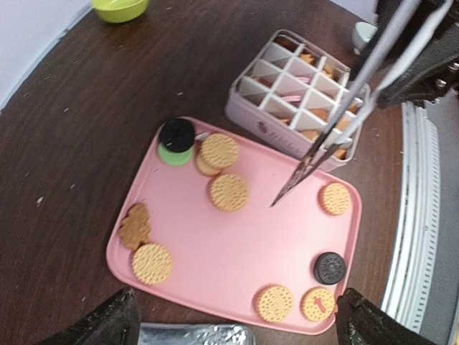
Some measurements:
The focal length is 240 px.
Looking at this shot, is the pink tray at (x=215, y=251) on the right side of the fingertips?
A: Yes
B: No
B
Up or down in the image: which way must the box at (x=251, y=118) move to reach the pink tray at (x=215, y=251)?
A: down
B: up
A
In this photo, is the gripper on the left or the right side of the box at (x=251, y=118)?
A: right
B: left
B
